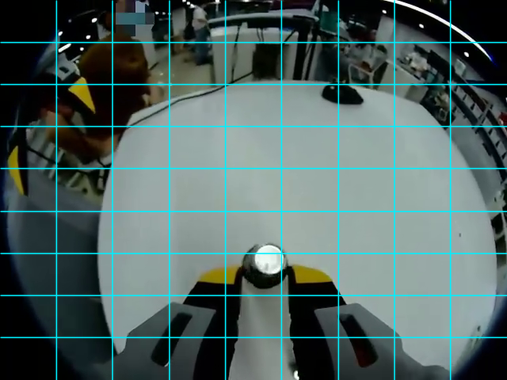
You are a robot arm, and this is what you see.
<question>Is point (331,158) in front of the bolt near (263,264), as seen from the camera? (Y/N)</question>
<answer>N.</answer>
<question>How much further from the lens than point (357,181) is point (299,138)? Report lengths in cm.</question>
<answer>3.5</answer>
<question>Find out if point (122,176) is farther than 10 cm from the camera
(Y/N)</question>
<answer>Y.</answer>
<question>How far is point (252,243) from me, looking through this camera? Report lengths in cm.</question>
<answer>15.1</answer>
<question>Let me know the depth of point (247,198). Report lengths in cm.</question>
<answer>17.5</answer>
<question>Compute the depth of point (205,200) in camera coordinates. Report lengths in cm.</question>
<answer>17.2</answer>
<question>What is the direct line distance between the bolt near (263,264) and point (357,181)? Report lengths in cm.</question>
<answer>17.3</answer>
